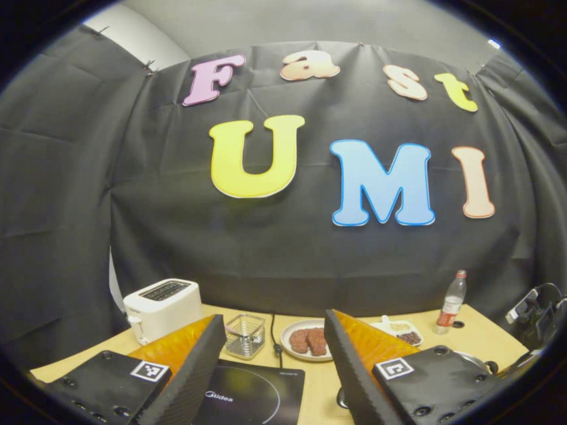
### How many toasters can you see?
One toaster.

### is the meat plate at pixel <303, 343> further away than 30 centimetres from cam
Write 1 for yes and 0 for no.
1

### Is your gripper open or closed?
It is open.

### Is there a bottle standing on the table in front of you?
Yes, a bottle is standing on the right side of the table.

